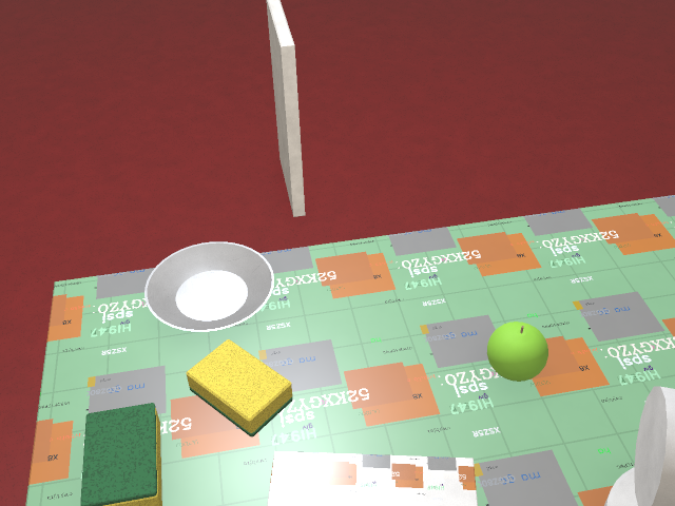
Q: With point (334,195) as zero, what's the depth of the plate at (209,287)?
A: -1329 millimeters.
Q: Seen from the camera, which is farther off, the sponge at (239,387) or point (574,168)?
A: The farther one is point (574,168).
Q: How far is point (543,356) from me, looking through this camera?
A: It's 823 millimeters away.
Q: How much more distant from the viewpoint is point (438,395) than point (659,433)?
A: Depth difference is 239 millimeters.
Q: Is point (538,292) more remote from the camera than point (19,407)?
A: no
